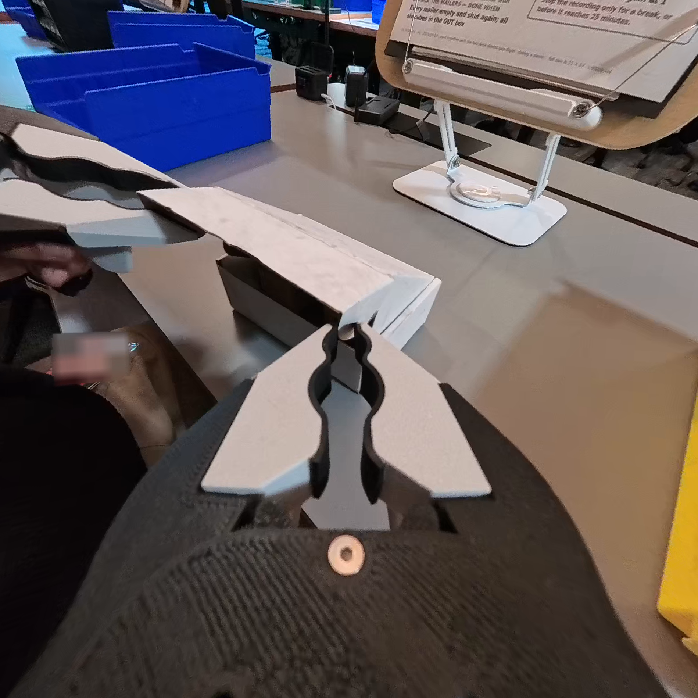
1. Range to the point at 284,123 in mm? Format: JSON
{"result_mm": 613}
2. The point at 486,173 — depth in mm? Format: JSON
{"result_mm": 515}
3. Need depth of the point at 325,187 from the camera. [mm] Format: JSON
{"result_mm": 450}
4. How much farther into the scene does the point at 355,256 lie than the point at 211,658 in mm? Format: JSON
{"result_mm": 127}
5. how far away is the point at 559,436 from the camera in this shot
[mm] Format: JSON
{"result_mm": 223}
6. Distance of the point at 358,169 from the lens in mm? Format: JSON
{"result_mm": 495}
